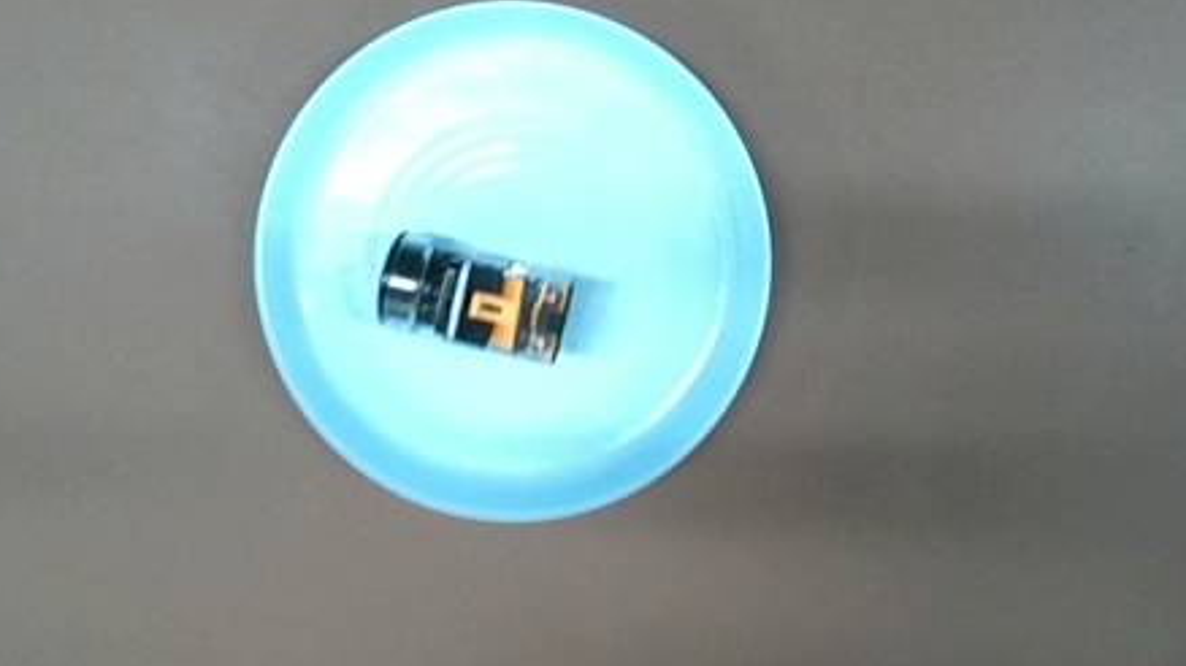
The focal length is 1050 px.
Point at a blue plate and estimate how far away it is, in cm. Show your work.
Location: (529, 131)
Edge pixels: (513, 4), (513, 521)
Apparent size = 521 - 4 = 517 px
True size ~ 18.5 cm
Distance from the camera = focal length * true size / apparent size = 1050 * 18.5 / 517 = 37.6 cm
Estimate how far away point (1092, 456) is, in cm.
38.7
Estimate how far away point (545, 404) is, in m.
0.40
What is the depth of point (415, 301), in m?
0.37
